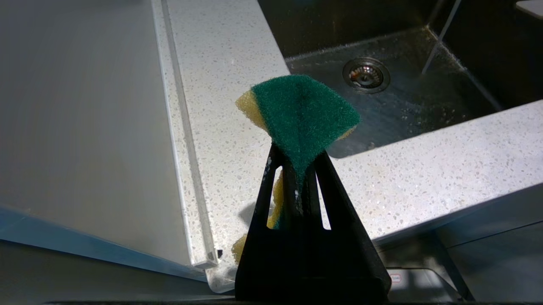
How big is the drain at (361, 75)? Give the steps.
Physical size ~ 11.6 cm
Opposite edges: (343, 75), (389, 75)
Size in the image = 389 - 343 = 46 px
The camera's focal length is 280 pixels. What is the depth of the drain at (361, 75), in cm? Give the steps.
Distance from the camera = focal length * physical size / size in the image = 280 * 11.6 / 46 = 70.6 cm
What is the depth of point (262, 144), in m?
0.345
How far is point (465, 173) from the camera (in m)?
0.313
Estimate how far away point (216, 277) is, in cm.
28.2
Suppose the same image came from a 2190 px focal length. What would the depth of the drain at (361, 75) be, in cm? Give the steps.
Distance from the camera = focal length * physical size / size in the image = 2190 * 11.6 / 46 = 552.3 cm
